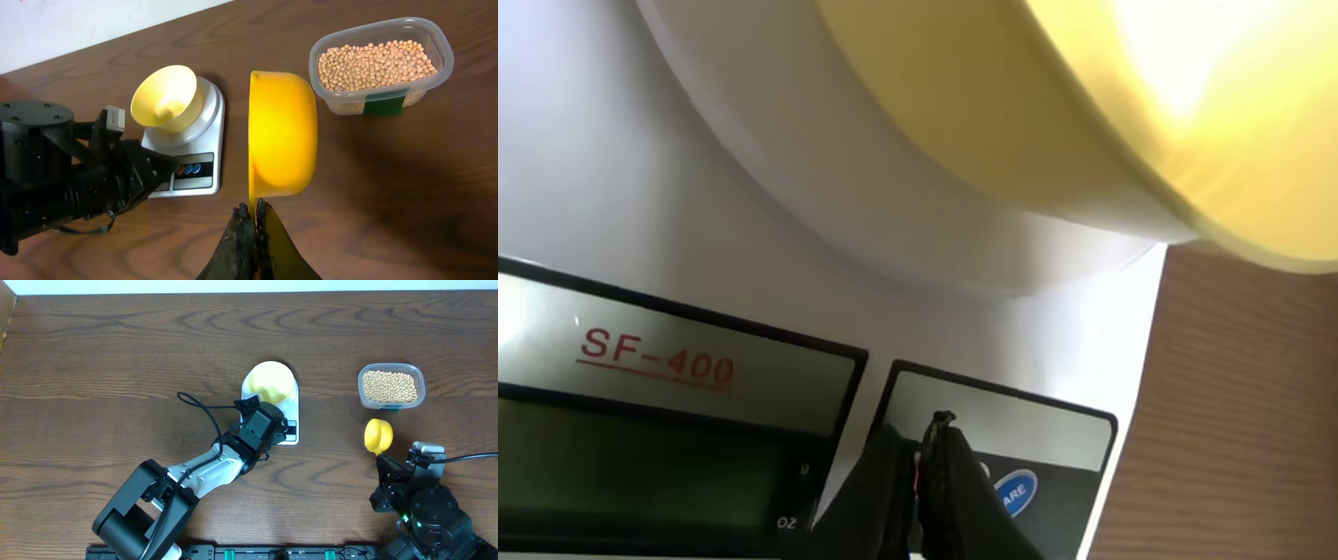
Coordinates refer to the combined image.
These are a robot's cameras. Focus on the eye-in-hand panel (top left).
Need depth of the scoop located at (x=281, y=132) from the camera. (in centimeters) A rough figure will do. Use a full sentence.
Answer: Measured from the camera, the scoop located at (x=281, y=132) is 10 centimeters away.
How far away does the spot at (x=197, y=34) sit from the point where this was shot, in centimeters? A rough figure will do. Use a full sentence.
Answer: The distance from the camera to the spot at (x=197, y=34) is 60 centimeters.
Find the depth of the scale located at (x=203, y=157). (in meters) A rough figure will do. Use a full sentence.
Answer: The camera sees the scale located at (x=203, y=157) at a depth of 0.39 meters.
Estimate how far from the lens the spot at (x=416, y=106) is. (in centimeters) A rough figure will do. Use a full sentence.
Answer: From the lens, the spot at (x=416, y=106) is about 34 centimeters away.
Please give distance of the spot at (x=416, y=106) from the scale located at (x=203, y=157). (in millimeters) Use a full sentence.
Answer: A straight line from the spot at (x=416, y=106) to the scale located at (x=203, y=157) would be 311 millimeters long.
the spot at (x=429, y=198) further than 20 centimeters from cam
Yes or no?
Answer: Yes
